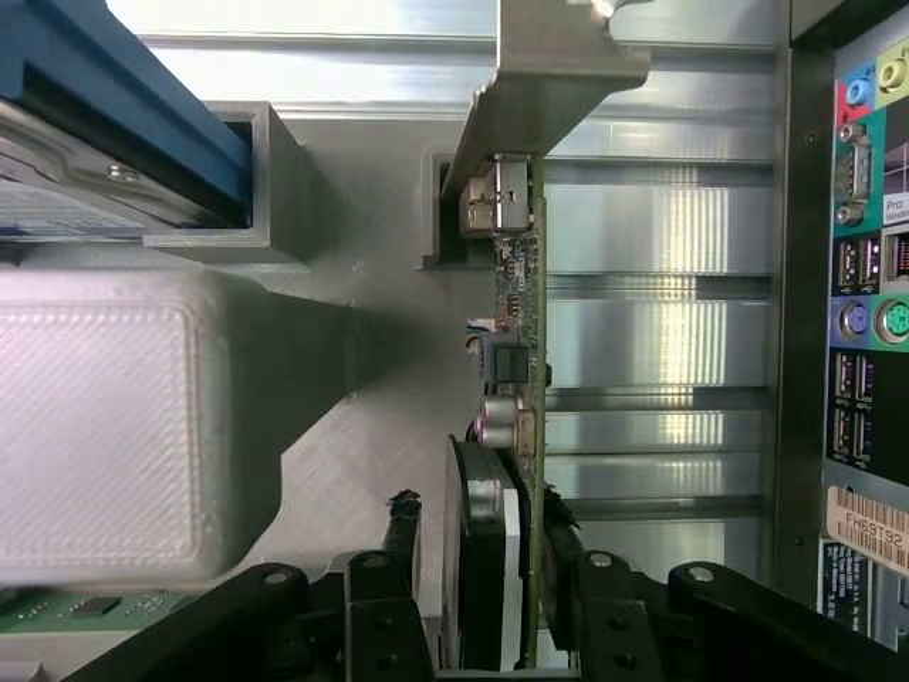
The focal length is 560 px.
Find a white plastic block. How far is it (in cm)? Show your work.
Position in the image: (101, 412)
Edge pixels: (140, 272), (140, 580)
Span in pixels = 580 − 272 = 308 px
Actual span ≈ 2.7 cm
Depth = focal length × actual span / span in pixels = 560 × 2.7 / 308 = 4.9 cm
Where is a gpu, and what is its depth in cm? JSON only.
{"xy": [514, 341], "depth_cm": 12.3}
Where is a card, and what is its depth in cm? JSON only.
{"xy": [520, 269], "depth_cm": 12.3}
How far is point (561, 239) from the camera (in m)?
0.195
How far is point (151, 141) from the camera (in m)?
0.101
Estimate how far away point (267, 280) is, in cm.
18.4
